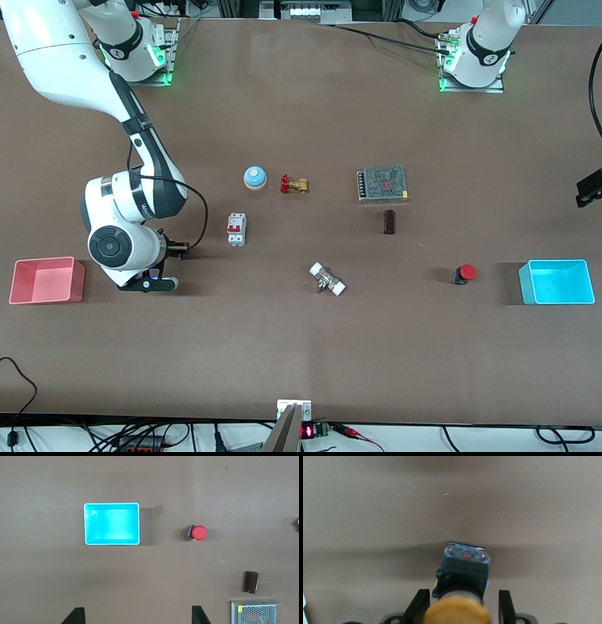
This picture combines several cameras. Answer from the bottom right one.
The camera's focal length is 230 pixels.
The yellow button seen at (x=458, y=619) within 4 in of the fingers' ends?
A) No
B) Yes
B)
